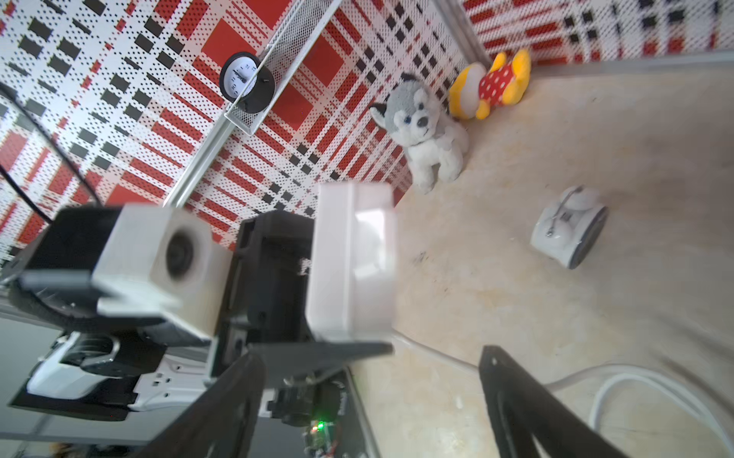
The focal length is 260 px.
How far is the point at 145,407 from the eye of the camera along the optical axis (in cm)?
35.3

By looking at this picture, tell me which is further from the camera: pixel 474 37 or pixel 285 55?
pixel 474 37

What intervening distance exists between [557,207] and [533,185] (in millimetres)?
153

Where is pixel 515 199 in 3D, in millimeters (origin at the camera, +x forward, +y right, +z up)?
(457, 260, 43)

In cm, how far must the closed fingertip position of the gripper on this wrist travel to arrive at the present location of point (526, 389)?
5.0

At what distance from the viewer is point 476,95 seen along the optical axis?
593 mm

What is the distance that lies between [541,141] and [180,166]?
2.355ft

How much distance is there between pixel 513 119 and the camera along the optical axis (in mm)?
546

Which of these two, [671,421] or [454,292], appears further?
[454,292]

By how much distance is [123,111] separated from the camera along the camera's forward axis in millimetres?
472

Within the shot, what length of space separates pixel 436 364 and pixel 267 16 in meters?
0.671

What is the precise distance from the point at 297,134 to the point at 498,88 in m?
0.451

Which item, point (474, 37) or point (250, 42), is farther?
point (474, 37)

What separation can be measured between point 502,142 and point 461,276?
28.3 cm

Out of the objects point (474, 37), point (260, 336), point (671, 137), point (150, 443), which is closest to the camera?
point (150, 443)

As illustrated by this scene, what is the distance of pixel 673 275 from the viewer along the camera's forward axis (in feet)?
0.910

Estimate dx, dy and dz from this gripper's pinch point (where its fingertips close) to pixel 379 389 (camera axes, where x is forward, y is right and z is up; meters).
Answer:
(0.374, 0.018, -0.231)

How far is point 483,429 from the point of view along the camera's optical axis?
33.3 centimetres

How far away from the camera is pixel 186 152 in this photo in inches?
20.96

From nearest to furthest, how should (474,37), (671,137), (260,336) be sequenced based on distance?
(260,336), (671,137), (474,37)

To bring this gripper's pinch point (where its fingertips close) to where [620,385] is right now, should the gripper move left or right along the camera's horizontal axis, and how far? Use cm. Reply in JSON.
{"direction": "right", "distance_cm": 26.2}

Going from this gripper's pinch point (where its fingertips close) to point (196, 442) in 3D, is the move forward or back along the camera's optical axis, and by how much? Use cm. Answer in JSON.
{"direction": "back", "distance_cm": 3.4}

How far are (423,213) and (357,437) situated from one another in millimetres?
434

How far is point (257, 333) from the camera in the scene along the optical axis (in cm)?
15.2

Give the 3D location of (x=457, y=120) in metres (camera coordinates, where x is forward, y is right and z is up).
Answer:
(0.675, 0.232, 0.257)

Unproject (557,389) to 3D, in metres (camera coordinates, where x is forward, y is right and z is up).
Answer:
(0.298, 0.218, -0.178)

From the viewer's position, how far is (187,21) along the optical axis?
461mm
